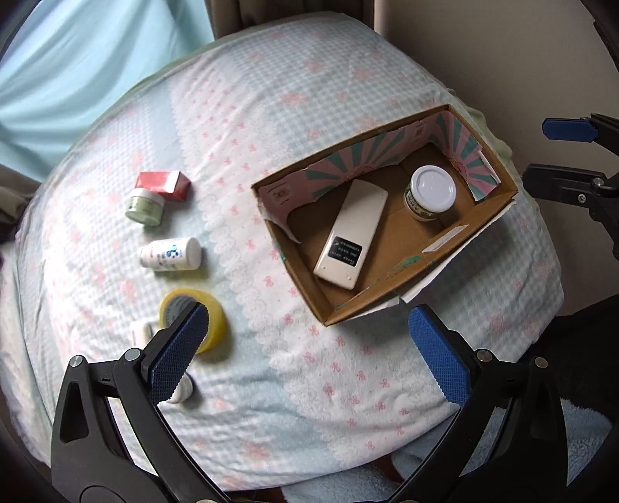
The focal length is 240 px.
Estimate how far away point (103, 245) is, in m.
0.354
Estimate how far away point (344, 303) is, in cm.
30.5
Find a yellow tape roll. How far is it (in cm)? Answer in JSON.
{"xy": [215, 329], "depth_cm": 28.5}
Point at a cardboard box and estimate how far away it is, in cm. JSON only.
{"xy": [302, 288], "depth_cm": 22.6}
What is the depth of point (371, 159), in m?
0.318
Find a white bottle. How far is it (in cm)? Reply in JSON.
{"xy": [170, 254], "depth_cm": 30.0}
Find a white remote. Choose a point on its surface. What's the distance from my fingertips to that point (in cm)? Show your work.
Where the fingertips would meet: at (308, 299), depth ~ 13.1 cm
White remote: at (350, 238), depth ~ 31.4 cm
Forward = object depth - fingertip depth = 31.4 - 13.1 = 18.3 cm
Right of the fingertips ~ 5.5 cm
Down from the fingertips ~ -3.2 cm
Distance = sqrt(forward**2 + right**2 + down**2) = sqrt(18.3**2 + 5.5**2 + (-3.2)**2) = 19.4 cm
